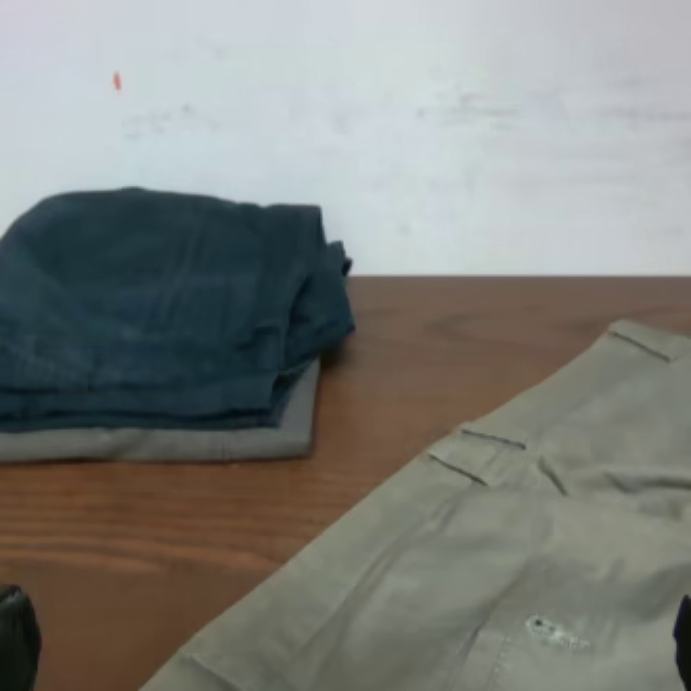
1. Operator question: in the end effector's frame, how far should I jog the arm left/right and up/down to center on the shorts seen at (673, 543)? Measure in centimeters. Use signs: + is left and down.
[-14.5, 13.5]
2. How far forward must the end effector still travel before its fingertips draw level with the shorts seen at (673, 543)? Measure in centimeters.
17.8
